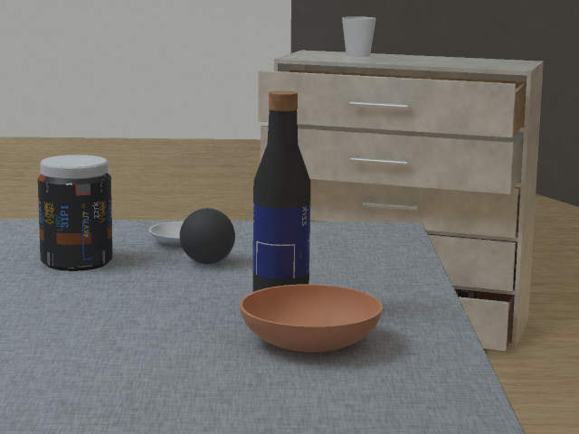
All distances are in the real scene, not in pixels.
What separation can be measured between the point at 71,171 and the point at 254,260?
0.264 m

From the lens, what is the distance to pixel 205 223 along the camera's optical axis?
1494 mm

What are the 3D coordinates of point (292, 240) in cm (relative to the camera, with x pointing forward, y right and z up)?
(131.7, 0.3, -2.4)

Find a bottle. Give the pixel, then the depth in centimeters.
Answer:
(281, 202), 130.5 centimeters

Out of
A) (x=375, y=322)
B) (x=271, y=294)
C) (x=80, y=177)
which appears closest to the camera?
(x=375, y=322)

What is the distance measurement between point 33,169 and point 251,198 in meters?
1.037

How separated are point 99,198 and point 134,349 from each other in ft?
0.997

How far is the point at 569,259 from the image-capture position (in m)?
3.932

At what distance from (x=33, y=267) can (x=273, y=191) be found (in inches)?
14.15

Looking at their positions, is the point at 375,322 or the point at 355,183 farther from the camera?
the point at 355,183

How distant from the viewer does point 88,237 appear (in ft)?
4.851

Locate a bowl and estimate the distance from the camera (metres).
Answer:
[310, 312], 1.300 metres

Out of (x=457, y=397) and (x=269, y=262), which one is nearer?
(x=457, y=397)

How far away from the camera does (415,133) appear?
317.8cm

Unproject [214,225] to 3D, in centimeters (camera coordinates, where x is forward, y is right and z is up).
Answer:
(149.5, -8.8, -1.0)

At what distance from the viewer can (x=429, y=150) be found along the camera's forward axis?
2934mm

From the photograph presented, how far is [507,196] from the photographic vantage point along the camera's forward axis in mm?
3033

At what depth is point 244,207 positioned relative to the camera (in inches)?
180.45

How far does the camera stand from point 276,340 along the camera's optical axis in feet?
3.923
